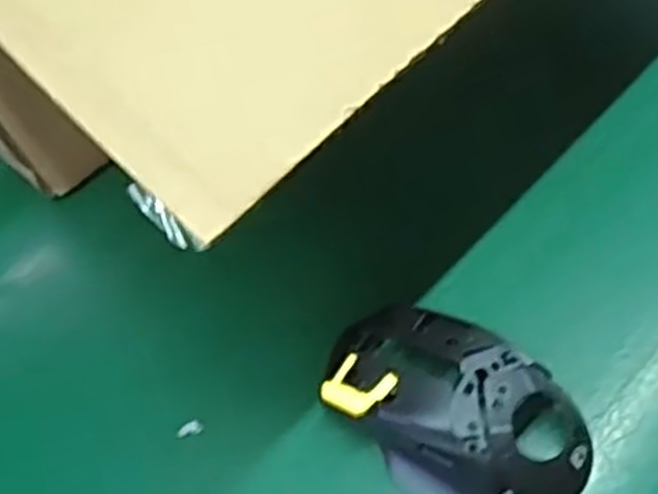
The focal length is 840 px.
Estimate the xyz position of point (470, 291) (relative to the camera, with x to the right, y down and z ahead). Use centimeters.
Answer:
(6.7, 2.1, 39.4)

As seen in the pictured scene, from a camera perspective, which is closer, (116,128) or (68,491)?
(116,128)

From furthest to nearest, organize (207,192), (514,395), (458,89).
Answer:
(458,89), (514,395), (207,192)

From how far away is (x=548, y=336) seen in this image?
379mm

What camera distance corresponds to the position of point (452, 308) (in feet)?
1.273

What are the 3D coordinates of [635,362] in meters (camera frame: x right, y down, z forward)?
(0.135, 0.051, 0.360)

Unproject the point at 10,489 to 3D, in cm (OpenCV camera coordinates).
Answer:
(-18.8, 14.4, 52.9)

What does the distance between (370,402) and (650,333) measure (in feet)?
0.430

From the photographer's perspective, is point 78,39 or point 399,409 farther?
point 399,409

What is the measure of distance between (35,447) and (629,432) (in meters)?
0.365

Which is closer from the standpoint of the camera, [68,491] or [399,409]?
[399,409]

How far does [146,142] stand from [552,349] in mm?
208

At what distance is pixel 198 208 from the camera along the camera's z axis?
257 millimetres

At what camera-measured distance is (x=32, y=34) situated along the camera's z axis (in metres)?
0.267

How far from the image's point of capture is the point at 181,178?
25.9 cm

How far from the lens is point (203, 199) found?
0.258 m

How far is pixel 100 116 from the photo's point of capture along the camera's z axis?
261 millimetres

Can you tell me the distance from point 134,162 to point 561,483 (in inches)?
8.10

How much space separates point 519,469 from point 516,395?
30 millimetres

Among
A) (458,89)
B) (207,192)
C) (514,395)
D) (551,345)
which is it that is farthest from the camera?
(458,89)

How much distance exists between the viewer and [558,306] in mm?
386

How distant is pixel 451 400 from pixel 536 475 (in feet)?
0.147

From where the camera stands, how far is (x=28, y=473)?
547 mm
